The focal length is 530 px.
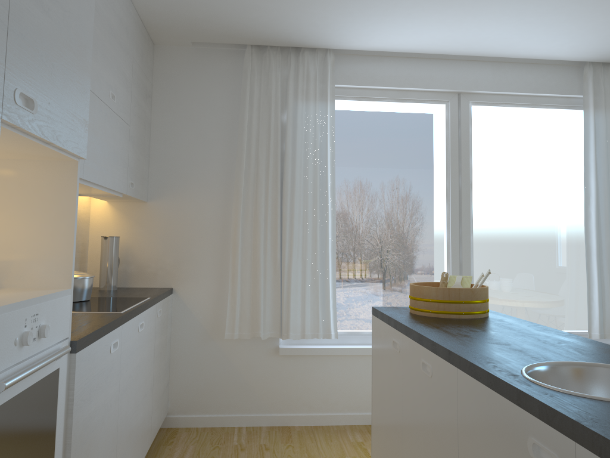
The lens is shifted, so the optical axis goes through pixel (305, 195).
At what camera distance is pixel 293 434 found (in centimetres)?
354

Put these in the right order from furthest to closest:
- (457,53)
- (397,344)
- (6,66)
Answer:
(457,53), (397,344), (6,66)

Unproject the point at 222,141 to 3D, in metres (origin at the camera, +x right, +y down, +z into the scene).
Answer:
(-0.60, -0.39, 3.84)

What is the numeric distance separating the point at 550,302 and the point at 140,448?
3079mm

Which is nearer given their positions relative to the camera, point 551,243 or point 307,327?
point 307,327

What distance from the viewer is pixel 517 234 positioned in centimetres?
408

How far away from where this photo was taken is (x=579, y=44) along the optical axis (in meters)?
3.71

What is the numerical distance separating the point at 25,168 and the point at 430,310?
1.78 metres

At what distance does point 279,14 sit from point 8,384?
2.65m

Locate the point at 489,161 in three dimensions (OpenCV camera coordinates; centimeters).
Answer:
(144, -27, 411)

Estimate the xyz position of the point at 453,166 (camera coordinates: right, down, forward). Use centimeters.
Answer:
(114, -23, 404)

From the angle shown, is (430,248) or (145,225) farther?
(430,248)

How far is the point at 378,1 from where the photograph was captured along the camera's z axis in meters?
3.10

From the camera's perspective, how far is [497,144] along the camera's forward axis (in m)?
4.13

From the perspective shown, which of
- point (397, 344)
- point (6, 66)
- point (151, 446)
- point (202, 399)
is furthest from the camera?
point (202, 399)

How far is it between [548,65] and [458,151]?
0.97 m

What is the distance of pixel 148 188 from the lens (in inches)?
148

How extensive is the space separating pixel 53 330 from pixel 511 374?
4.30 ft

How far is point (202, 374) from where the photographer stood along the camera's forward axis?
3.68m

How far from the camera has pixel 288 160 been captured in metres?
3.77

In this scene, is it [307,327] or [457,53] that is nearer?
[307,327]

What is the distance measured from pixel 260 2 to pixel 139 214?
1.68 metres

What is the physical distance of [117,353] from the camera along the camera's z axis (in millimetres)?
2244
